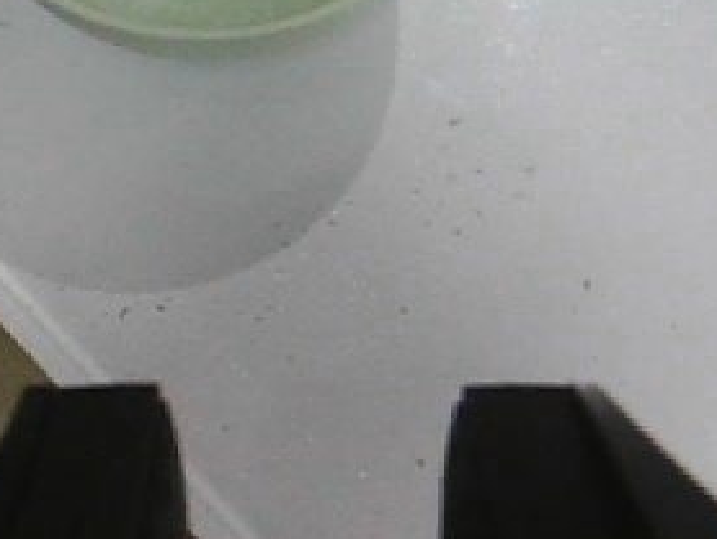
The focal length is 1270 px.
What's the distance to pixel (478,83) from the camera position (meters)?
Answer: about 0.341m
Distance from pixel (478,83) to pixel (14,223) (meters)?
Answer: about 0.128m
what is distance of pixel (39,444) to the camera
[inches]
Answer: about 3.9in
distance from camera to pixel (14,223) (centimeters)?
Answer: about 32.1cm
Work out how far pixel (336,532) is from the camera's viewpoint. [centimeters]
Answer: about 31.0cm
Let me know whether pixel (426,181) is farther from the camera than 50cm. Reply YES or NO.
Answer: NO
